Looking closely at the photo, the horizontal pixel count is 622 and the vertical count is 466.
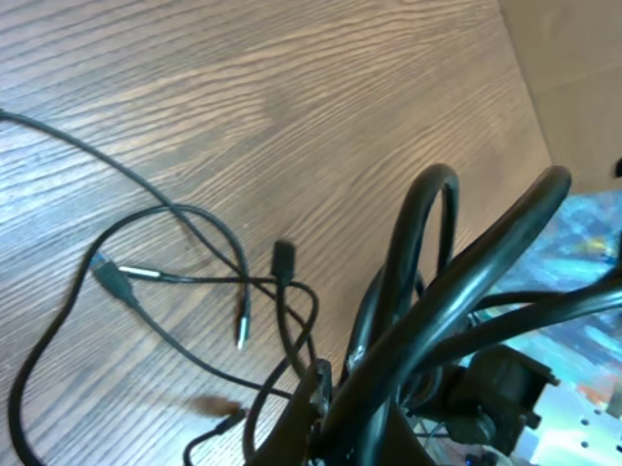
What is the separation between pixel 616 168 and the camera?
15.6 cm

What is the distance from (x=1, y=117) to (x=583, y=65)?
2.518ft

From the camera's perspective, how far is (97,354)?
321 mm

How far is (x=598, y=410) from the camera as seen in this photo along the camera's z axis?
32.8 centimetres

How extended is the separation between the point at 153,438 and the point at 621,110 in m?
0.79

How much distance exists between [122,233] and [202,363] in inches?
4.87

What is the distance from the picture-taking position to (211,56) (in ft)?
1.27

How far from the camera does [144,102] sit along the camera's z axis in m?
0.35

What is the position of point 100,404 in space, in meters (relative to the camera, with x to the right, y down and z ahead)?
(-0.152, 0.124, 0.319)

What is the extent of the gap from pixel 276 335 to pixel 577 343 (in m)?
0.90

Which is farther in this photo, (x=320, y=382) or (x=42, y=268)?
(x=42, y=268)

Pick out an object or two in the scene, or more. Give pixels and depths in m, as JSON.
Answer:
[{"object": "silver-tipped plug", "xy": [244, 332], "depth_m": 0.384}]

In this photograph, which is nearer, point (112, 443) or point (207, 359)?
point (112, 443)

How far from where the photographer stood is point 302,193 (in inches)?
17.02

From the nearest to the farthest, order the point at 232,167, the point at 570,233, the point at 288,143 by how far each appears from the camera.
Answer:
the point at 232,167 < the point at 288,143 < the point at 570,233

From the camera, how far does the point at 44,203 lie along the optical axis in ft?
1.01

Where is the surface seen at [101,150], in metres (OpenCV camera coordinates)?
(-0.156, -0.062, 0.331)

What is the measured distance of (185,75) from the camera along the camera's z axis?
1.220 feet
